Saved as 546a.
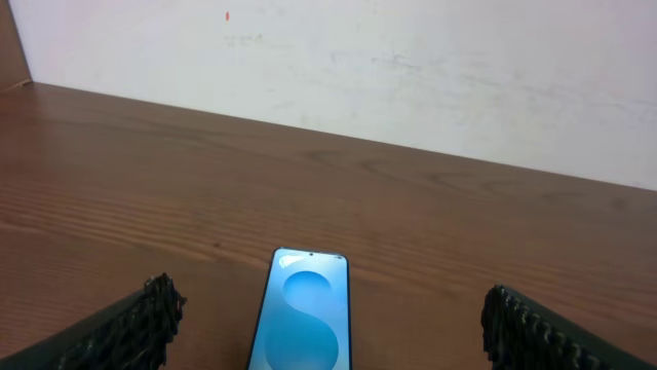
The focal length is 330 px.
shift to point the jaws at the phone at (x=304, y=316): Left by 0.8 inches; down by 5.6 inches.
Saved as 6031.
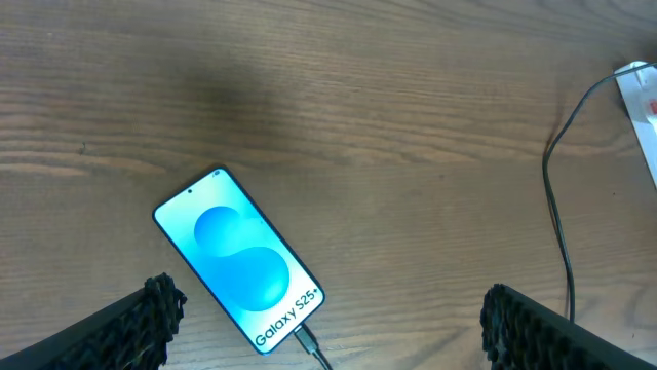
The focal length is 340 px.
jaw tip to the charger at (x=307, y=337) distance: 8.8 inches.
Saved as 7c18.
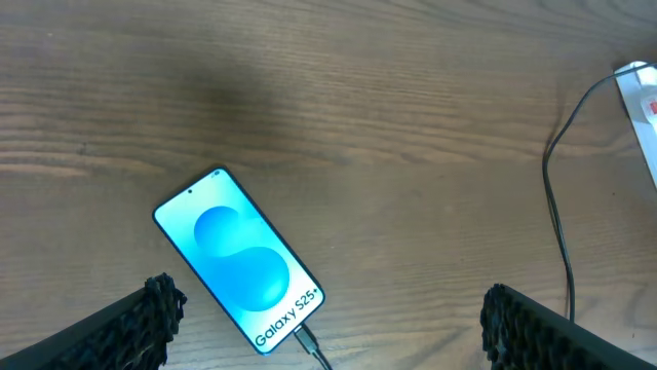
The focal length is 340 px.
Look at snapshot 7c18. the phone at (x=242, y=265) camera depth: 11.4 inches.
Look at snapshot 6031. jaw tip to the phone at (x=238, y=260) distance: 8.3 inches.
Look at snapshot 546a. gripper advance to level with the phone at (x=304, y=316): 4.9 inches.
